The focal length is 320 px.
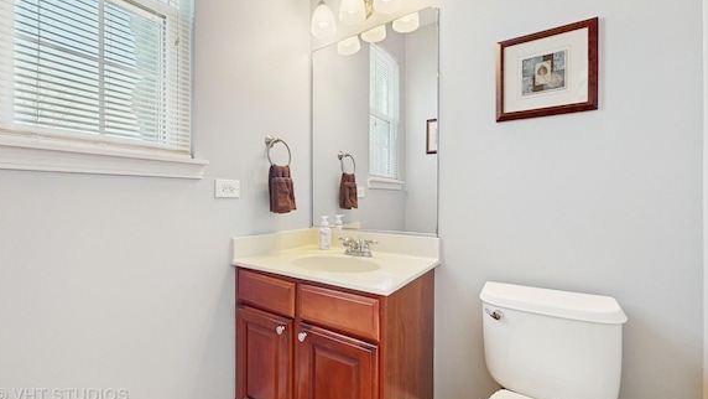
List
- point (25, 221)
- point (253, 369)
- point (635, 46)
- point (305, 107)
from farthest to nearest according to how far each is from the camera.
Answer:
point (305, 107)
point (253, 369)
point (635, 46)
point (25, 221)

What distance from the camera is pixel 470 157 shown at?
1515 mm

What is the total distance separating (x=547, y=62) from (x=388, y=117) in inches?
30.2

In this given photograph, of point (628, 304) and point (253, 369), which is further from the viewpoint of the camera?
point (253, 369)

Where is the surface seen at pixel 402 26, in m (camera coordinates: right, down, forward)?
(0.26, -0.92, 1.67)

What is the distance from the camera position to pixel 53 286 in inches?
41.5

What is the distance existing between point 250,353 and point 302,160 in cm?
111

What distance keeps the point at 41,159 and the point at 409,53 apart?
5.25 feet

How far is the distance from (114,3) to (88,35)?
19cm

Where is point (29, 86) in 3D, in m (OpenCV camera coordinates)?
(-1.06, -0.37, 1.01)

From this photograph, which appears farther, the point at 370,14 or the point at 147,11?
the point at 370,14

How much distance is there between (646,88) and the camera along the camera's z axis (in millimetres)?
1174

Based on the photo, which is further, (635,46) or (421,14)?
(421,14)

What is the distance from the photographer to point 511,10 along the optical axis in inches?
55.4

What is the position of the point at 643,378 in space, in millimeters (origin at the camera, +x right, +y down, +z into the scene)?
(1079, 667, 1214)

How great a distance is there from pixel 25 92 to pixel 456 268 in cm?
179

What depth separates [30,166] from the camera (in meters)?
0.99

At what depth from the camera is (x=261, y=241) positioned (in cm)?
171

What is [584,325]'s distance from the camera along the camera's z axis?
1101mm

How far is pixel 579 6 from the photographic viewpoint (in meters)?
1.28

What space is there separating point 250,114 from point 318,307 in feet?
3.43

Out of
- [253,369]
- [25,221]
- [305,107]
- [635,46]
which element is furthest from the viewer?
[305,107]

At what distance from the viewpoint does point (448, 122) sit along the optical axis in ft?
5.14
